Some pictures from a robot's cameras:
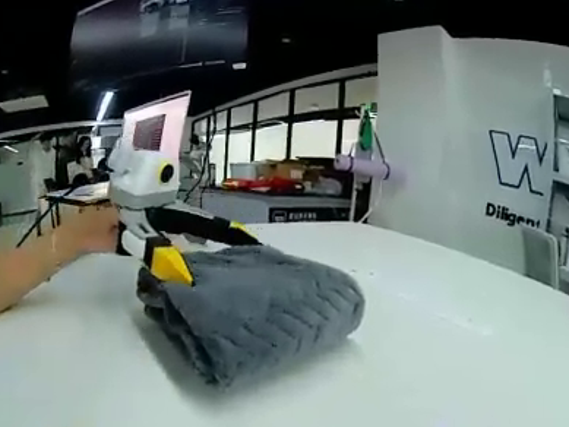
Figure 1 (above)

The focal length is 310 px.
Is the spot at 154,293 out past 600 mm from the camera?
no
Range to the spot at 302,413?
about 189 mm
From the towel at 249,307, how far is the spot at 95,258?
about 454 mm
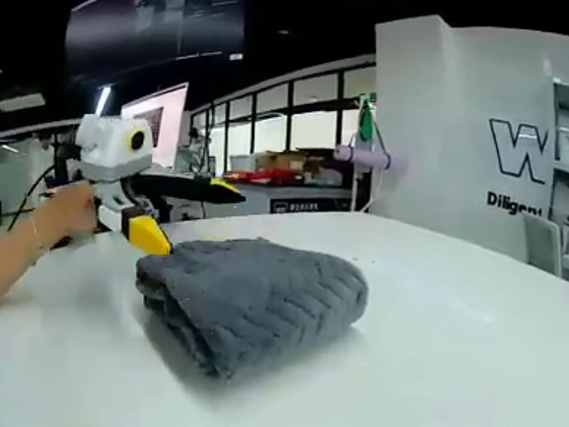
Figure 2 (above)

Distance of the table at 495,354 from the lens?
about 255 mm
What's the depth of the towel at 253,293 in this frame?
about 234 mm
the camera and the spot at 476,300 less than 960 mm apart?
yes
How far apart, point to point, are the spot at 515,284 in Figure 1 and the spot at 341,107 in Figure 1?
about 3583 mm
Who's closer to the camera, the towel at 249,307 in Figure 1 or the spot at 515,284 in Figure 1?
the towel at 249,307 in Figure 1
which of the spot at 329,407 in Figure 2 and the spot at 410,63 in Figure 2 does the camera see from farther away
the spot at 410,63 in Figure 2
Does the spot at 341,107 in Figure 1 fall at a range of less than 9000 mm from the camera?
yes
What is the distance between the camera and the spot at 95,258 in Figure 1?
about 526 mm
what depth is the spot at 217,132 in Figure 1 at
about 6030 mm
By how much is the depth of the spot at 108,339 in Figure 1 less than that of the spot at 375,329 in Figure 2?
48 mm
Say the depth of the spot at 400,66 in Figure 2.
about 2544 mm
